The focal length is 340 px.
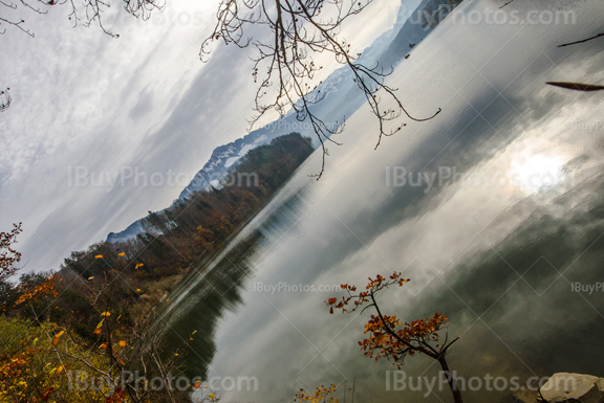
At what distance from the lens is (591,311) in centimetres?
910

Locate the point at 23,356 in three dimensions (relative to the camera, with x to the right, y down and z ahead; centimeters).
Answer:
(-1009, 562, 1114)

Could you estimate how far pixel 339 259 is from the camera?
69.7 feet

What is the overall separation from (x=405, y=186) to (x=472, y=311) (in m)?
12.9

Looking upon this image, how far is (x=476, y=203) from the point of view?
16391 mm

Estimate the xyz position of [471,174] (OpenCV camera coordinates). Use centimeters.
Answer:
(861, -140, 1912)

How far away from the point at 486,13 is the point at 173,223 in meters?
61.7

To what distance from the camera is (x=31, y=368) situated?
12.2 metres

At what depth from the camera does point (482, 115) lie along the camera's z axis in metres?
24.4

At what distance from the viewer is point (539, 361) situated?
28.3 ft

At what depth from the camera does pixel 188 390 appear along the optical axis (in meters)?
16.5

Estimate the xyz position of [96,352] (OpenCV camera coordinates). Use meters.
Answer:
(-4.50, 3.30, 6.93)

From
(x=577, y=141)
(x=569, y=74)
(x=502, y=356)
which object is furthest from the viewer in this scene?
(x=569, y=74)

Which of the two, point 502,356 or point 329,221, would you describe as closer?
point 502,356

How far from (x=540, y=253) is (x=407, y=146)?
2208 centimetres

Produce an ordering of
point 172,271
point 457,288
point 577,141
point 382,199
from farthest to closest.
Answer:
1. point 172,271
2. point 382,199
3. point 577,141
4. point 457,288

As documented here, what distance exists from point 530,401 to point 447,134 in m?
22.0

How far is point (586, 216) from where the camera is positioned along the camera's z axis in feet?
38.5

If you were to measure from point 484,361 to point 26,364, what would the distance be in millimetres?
15190

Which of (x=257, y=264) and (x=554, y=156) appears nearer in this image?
(x=554, y=156)

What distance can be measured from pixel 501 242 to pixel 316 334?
8290mm

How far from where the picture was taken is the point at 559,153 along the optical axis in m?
15.6

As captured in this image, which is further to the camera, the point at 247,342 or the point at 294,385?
the point at 247,342
